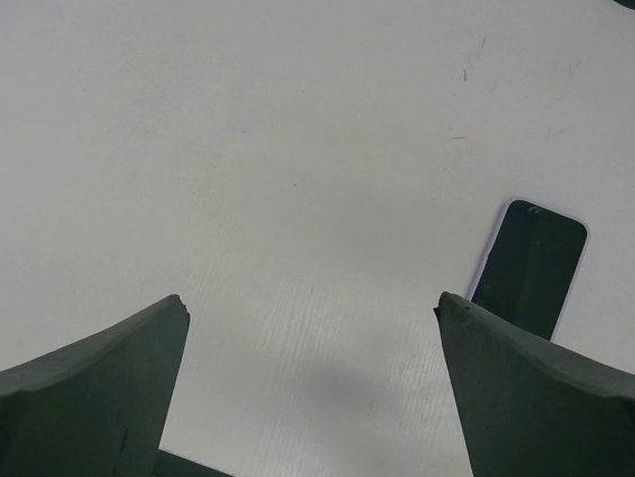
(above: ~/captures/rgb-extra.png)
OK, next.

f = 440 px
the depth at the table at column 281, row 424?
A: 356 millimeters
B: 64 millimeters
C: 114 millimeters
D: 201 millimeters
A
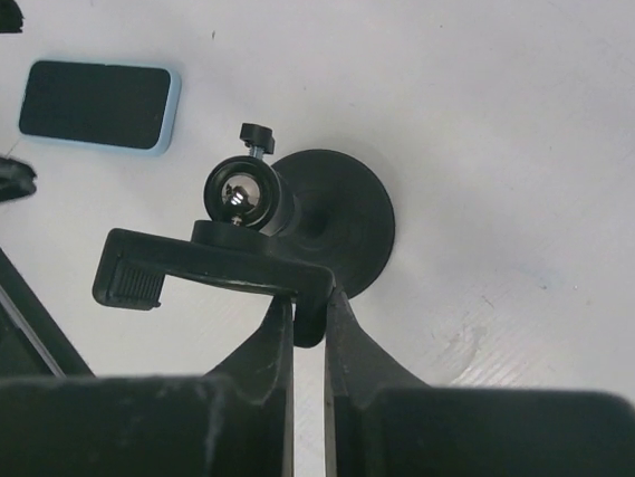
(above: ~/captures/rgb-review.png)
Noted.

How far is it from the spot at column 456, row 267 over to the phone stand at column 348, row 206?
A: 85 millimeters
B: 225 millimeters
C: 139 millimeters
A
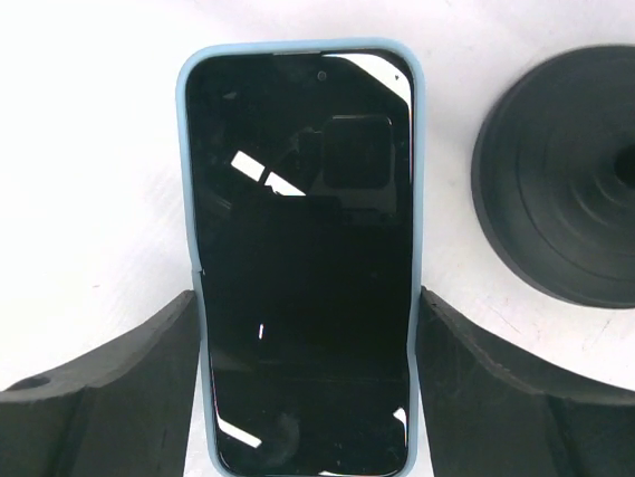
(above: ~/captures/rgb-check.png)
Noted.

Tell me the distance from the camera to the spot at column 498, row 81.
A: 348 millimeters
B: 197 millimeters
B
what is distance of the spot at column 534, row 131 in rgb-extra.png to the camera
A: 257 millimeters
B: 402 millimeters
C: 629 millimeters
B
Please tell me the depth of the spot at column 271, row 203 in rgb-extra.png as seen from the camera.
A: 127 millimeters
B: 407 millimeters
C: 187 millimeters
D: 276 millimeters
B
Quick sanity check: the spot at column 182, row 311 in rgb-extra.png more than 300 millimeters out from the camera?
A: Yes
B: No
B
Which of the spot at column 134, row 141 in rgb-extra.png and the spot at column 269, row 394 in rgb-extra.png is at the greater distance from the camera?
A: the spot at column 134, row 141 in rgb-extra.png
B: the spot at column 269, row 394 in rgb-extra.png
A
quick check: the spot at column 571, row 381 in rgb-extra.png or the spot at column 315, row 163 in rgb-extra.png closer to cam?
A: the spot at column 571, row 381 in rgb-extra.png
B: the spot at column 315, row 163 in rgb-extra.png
A
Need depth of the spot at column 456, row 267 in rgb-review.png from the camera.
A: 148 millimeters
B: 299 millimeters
B
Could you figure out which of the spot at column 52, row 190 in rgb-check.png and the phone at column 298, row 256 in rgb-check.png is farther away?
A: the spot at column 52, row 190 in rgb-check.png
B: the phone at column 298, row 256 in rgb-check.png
A
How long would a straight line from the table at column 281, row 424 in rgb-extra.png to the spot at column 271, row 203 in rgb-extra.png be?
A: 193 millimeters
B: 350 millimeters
A
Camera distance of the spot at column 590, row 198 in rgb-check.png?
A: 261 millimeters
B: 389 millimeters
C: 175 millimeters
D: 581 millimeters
C
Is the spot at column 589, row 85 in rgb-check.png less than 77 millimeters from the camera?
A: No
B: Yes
A
